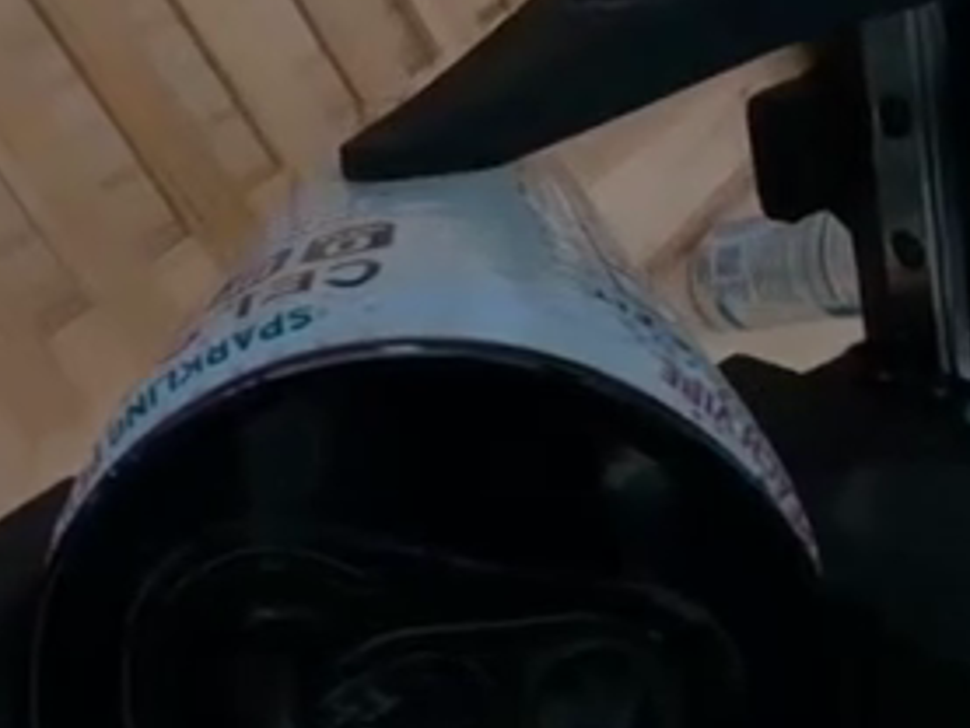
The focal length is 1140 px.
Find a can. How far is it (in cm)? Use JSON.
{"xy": [435, 715], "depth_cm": 7.7}
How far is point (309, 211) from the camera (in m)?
0.123
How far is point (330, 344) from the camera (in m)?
0.077
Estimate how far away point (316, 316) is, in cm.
8.2
